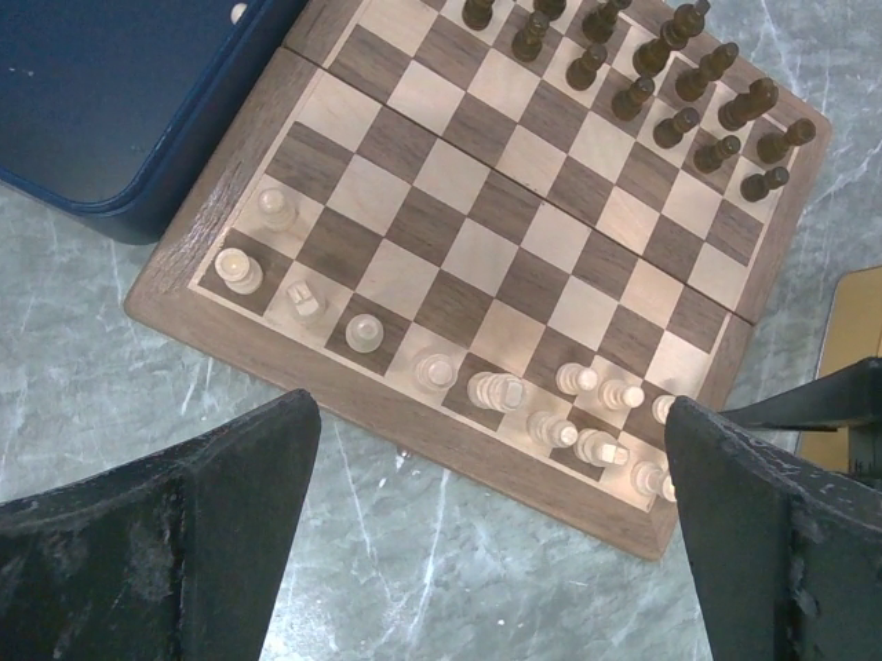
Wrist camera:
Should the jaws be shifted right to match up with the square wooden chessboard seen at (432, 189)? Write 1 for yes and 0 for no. 0
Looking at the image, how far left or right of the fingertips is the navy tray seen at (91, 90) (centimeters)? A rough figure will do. 19 cm to the left
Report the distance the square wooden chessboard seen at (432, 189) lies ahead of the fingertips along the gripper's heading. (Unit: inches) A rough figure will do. 6 in
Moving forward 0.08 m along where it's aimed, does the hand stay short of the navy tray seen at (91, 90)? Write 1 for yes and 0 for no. 1
